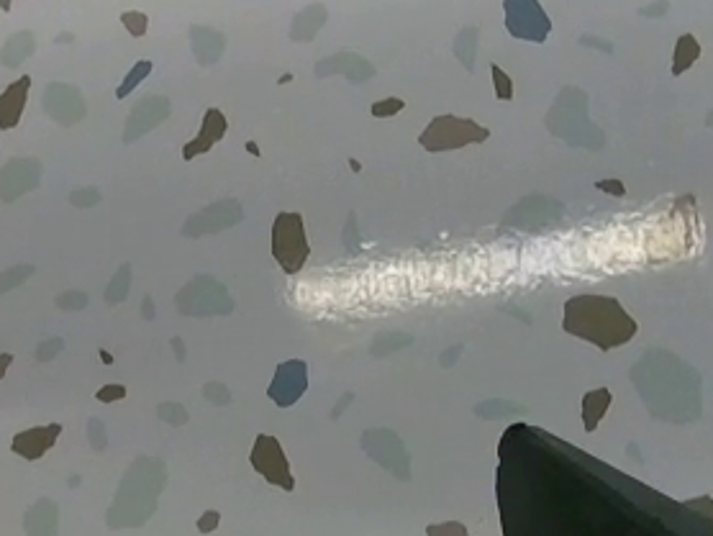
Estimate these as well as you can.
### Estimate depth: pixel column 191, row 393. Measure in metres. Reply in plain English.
Pixel column 191, row 393 sits 0.327 m from the camera.

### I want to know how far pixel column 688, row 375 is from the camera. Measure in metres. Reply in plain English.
The camera is separated from pixel column 688, row 375 by 0.311 m.

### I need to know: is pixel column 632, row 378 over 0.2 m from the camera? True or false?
True

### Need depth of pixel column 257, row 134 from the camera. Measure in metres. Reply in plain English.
Along the camera's viewing axis, pixel column 257, row 134 is 0.338 m out.

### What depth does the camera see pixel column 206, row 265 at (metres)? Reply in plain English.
The estimated depth of pixel column 206, row 265 from the camera is 0.333 m.

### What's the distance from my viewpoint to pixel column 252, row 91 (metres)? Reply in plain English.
The camera is separated from pixel column 252, row 91 by 0.340 m.

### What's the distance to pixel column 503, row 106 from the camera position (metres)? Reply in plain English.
The picture puts pixel column 503, row 106 at a depth of 0.330 m.

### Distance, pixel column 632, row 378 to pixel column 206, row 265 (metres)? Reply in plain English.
As the crow flies, pixel column 632, row 378 to pixel column 206, row 265 is 0.137 m.

